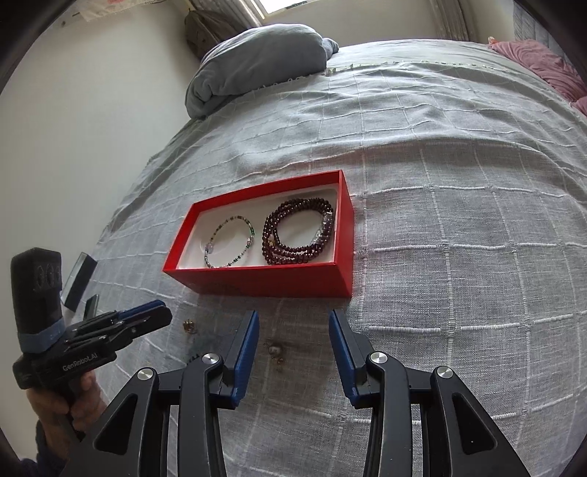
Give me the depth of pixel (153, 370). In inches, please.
Somewhere near 2.6 in.
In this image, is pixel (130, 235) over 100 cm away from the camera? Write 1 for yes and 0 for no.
0
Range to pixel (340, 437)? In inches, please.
It's 4.8 in away.
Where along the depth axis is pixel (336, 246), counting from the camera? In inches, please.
About 5.5 in from the camera.
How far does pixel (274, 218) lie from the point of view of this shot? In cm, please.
Maybe 20.1 cm.
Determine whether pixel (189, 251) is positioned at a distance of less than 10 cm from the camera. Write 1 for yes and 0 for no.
0
